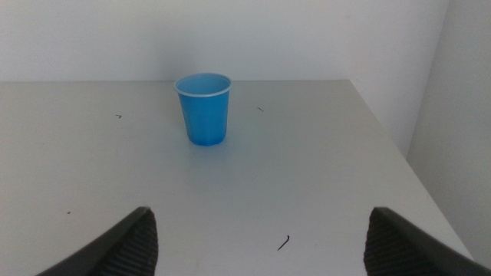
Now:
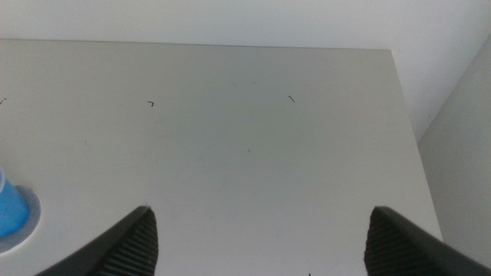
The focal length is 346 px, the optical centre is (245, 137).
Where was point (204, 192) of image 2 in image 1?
[167, 176]
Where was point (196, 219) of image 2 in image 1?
[155, 197]
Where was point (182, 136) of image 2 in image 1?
[147, 136]
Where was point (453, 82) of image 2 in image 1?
[415, 115]
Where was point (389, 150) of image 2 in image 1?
[360, 140]
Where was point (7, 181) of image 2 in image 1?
out of view
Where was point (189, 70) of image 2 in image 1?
[160, 94]
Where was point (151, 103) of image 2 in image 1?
[118, 116]
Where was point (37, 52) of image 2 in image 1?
[9, 85]
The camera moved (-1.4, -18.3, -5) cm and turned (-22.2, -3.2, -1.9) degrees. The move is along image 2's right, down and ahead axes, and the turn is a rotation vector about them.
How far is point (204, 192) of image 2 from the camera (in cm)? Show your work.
Same point in image 1: (167, 176)
Lens distortion: small
Corrected for the turn = (167, 176) rotated by (22.2, 3.2, 1.9) degrees = (186, 37)
Shift in y = 37 - 192 = -155 px
Pixels from centre = 37 - 137 = -100 px
Depth = (focal length × move down - pixels from centre × move ahead) / shift = (346 × (-18.3) - (-100) × (-5)) / (-155) = (-6331.8 - 500) / (-155) = -6831.8 / (-155) = 44.1 cm
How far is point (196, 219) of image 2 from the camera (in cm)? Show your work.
Same point in image 1: (155, 197)
Lens distortion: small
Corrected for the turn = (155, 197) rotated by (22.2, 3.2, 1.9) degrees = (175, 59)
Shift in y = 59 - 219 = -160 px
Pixels from centre = 59 - 137 = -78 px
Depth = (focal length × move down - pixels from centre × move ahead) / shift = (346 × (-18.3) - (-78) × (-5)) / (-160) = (-6331.8 - 390) / (-160) = -6721.8 / (-160) = 42.0 cm
